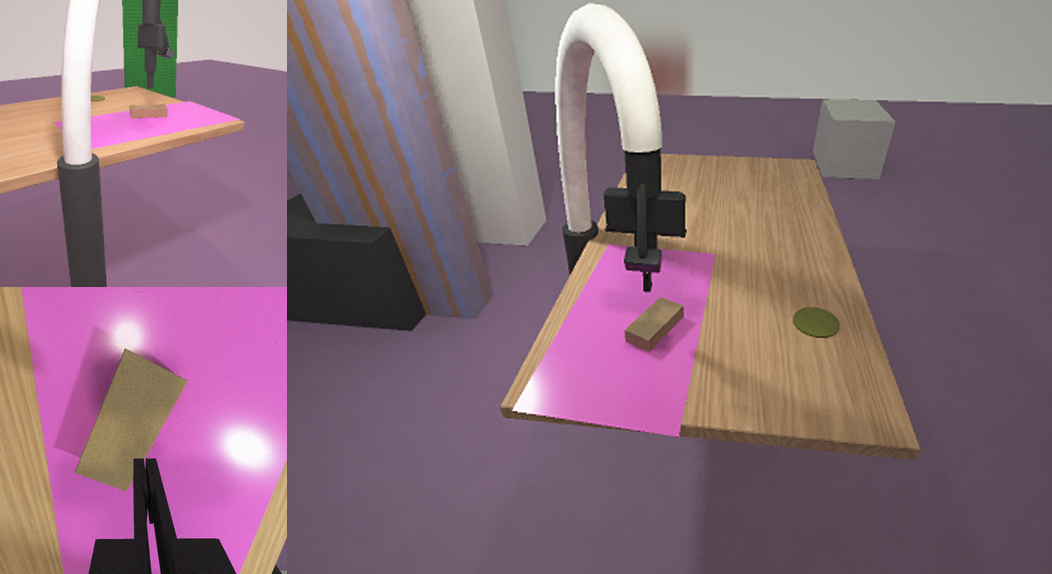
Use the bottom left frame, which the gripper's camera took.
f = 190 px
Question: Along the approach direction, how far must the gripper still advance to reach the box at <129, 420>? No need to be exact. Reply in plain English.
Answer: The gripper's remaining advance to be level with the box at <129, 420> is 0.06 m.

